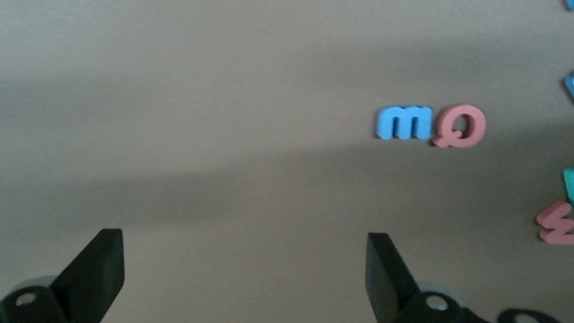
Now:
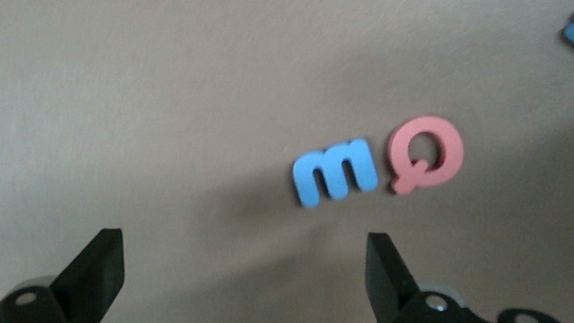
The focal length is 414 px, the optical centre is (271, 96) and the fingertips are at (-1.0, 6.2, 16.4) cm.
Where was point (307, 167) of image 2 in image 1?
[390, 114]
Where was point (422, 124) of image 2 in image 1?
[466, 109]
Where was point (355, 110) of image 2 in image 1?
[429, 88]
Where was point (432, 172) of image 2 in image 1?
[462, 139]
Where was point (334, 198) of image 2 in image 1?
[400, 138]
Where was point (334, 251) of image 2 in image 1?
[389, 171]
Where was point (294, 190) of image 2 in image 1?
[376, 126]
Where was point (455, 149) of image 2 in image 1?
[480, 129]
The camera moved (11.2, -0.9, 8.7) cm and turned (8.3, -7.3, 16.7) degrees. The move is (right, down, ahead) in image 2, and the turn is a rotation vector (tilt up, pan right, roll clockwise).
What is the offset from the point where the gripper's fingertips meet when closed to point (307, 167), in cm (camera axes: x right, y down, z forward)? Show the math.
Match in image 1: (390, 114)
Lens distortion: small
Corrected for the turn = (390, 114) rotated by (-8.3, 7.3, -16.7) degrees = (460, 131)
Shift in x = 460 - 307 = 153 px
Pixels from centre = 460 - 271 = 189 px
Depth = (focal length · move right - pixels from centre · move ahead) / shift = (414 · 11.2 - 189 · 8.7) / 153 = (4636.8 - 1644.3) / 153 = 2992.5 / 153 = 19.6 cm
Right of the camera = (x - centre x) · depth / focal length = (307 - 271) · 19.6 / 414 = 1.7 cm
Down from the camera = (y - centre y) · depth / focal length = (167 - 96) · 19.6 / 414 = 3.4 cm
Offset = (right, down, depth) - fingertips = (1.7, 3.4, 19.6) - (-1.0, 6.2, 16.4) = (2.7, -2.8, 3.2) cm
If I closed now, would that point be between the fingertips? no
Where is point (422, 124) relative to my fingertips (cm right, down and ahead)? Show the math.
Match in image 1: (466, 109)
Lens distortion: small
Corrected for the turn = (466, 109) rotated by (-8.3, 7.3, -16.7) degrees = (540, 102)
Shift in x = 540 - 422 = 118 px
Pixels from centre = 540 - 271 = 269 px
Depth = (focal length · move right - pixels from centre · move ahead) / shift = (414 · 11.2 - 269 · 8.7) / 118 = (4636.8 - 2340.3) / 118 = 2296.5 / 118 = 19.5 cm
Right of the camera = (x - centre x) · depth / focal length = (422 - 271) · 19.5 / 414 = 7.1 cm
Down from the camera = (y - centre y) · depth / focal length = (124 - 96) · 19.5 / 414 = 1.3 cm
Offset = (right, down, depth) - fingertips = (7.1, 1.3, 19.5) - (-1.0, 6.2, 16.4) = (8.1, -4.9, 3.1) cm
If I closed now, would that point be between the fingertips? no
